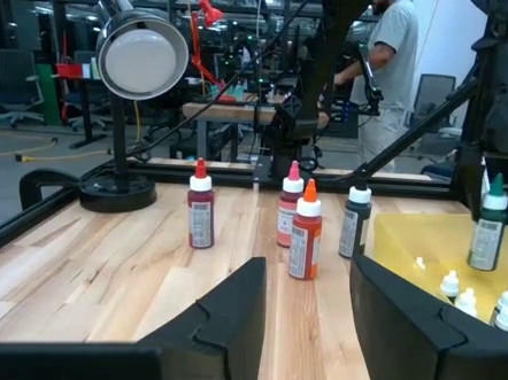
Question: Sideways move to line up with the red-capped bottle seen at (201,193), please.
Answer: From here, 11.0 cm to the left.

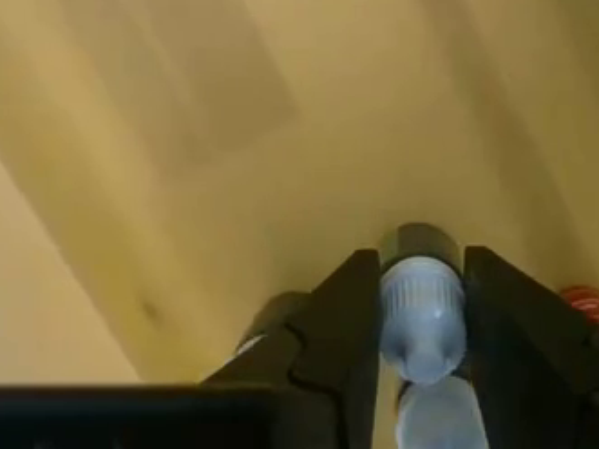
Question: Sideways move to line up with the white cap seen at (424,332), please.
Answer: From here, 0.2 cm to the left.

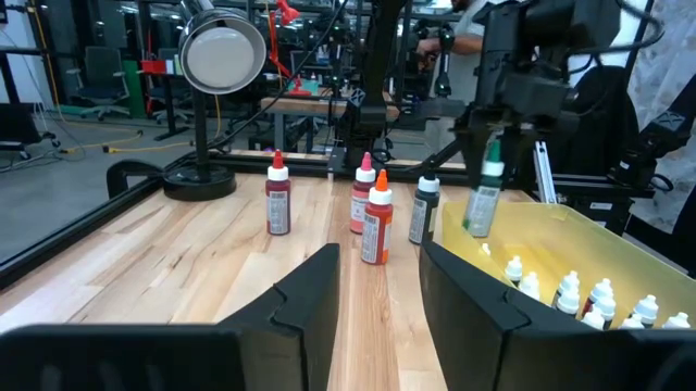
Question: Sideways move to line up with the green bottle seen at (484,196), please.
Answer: From here, 15.1 cm to the right.

